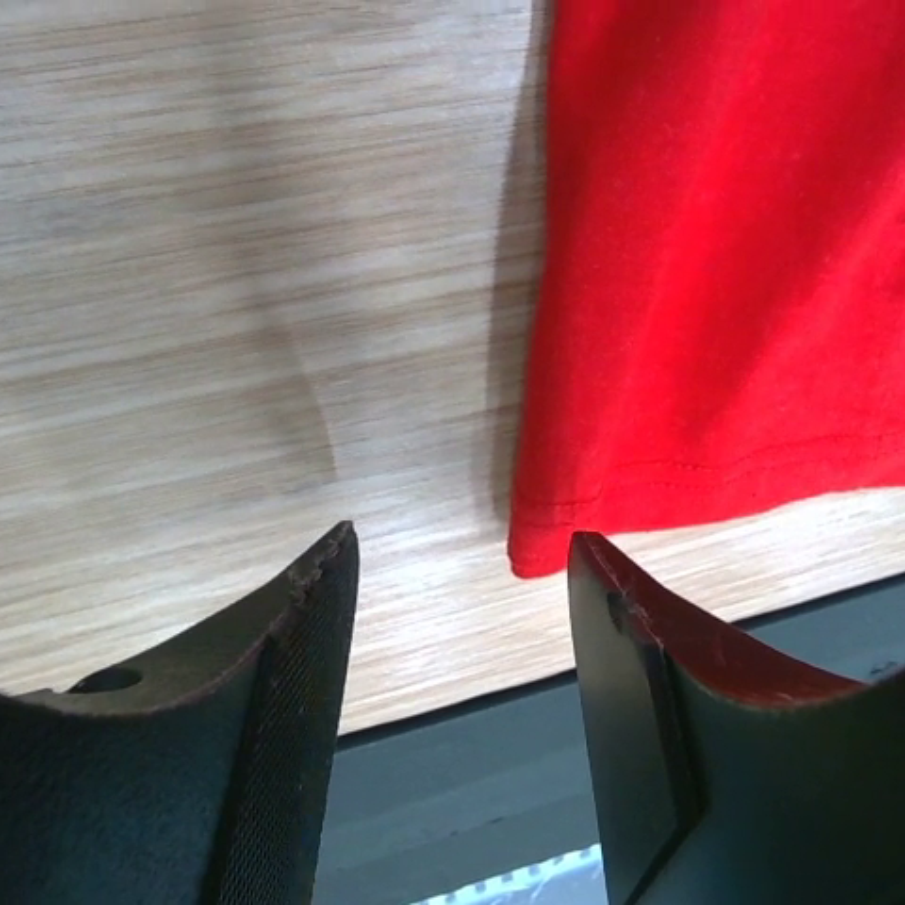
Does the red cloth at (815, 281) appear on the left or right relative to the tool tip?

Right

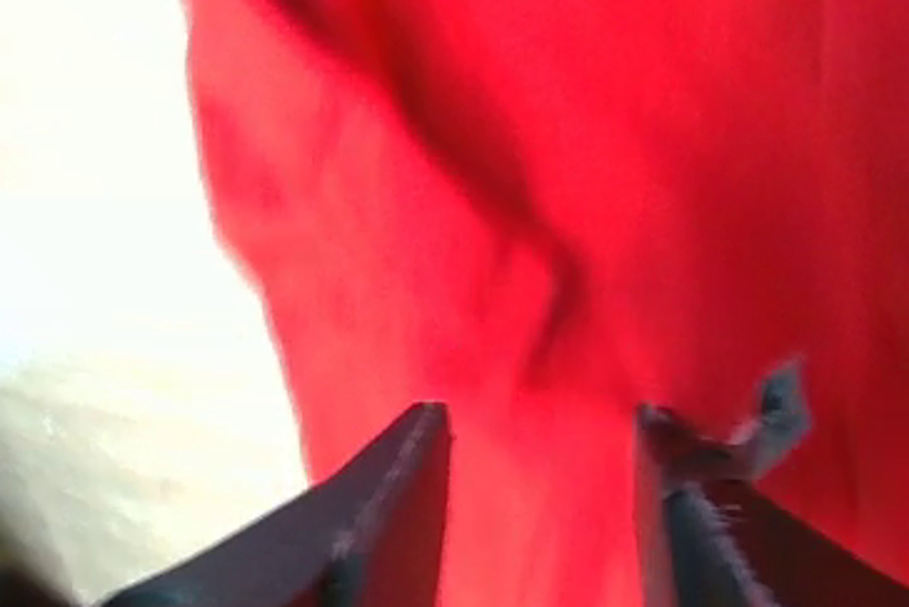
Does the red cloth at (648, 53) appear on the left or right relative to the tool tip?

Right

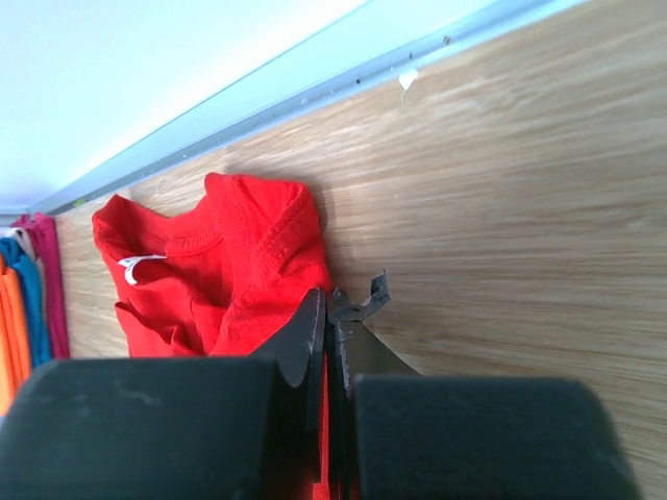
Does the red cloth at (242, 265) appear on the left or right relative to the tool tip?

Left

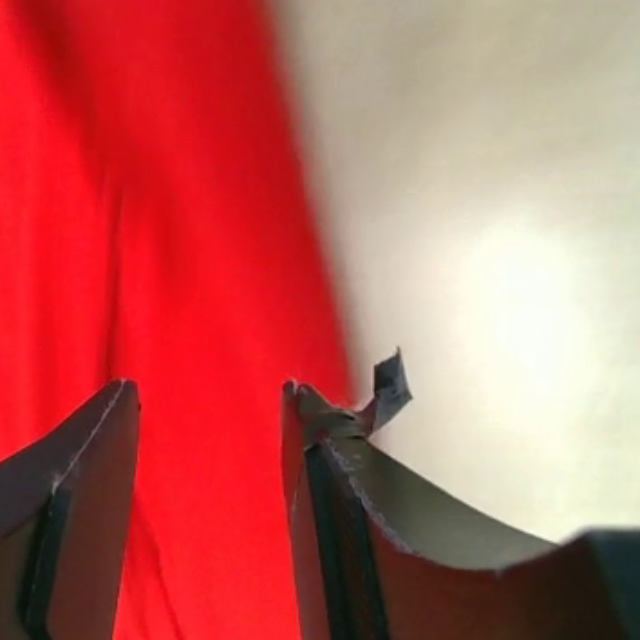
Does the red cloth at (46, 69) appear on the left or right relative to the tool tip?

Left

